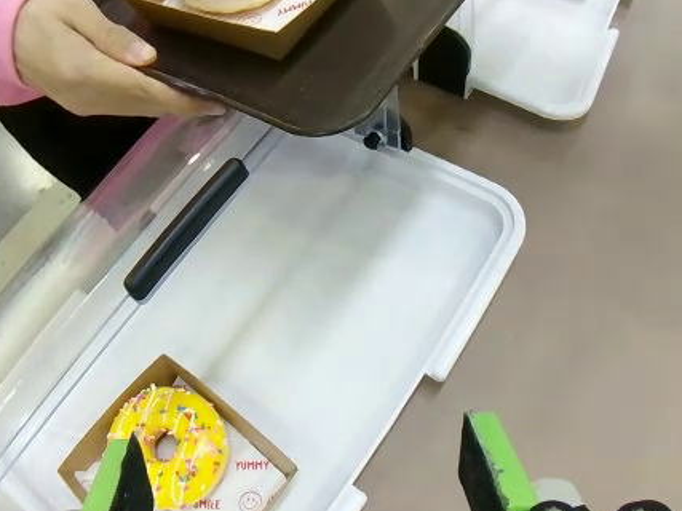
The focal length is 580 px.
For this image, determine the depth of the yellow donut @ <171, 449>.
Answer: 15.8 inches
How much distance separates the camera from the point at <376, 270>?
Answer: 19.2 inches
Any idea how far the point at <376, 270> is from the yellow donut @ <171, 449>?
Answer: 8.7 inches
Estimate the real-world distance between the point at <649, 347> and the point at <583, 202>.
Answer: 5.9 inches
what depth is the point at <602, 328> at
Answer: 17.8 inches
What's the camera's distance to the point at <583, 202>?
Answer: 20.2 inches
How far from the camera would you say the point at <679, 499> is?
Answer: 14.9 inches
